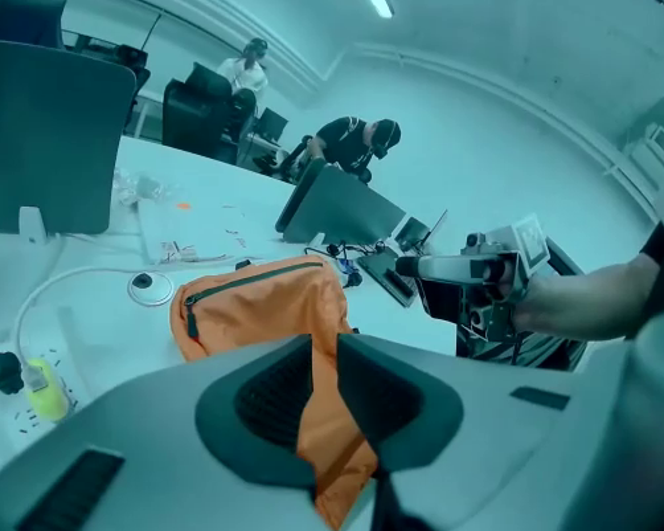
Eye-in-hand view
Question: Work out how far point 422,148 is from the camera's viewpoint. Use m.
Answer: Roughly 2.03 metres.

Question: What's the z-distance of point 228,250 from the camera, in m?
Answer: The depth is 0.37 metres.

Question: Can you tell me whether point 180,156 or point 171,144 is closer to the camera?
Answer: The nearer one is point 180,156.

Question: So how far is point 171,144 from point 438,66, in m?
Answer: Close to 2.90 metres.

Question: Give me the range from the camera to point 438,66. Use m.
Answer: The camera is 1.55 metres from point 438,66.

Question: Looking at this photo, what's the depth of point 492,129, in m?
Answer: I'd estimate 1.60 metres.

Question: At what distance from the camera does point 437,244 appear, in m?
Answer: 2.12 metres, roughly.

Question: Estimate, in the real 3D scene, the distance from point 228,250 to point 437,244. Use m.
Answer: Best guess: 2.25 metres.

